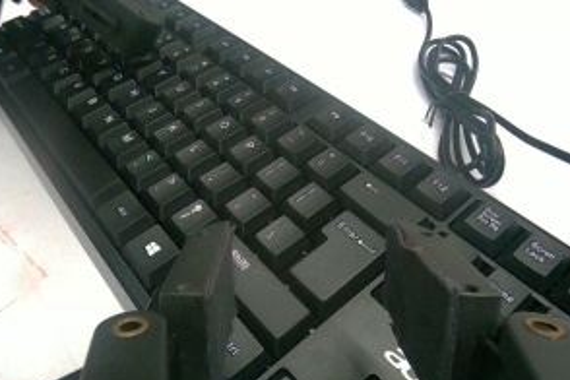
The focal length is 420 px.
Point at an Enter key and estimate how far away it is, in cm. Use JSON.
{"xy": [340, 266], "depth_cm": 14.3}
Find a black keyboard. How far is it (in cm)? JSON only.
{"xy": [183, 140], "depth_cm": 18.7}
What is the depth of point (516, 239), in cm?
14.5
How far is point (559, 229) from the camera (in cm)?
17.3
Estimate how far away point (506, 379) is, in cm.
6.6
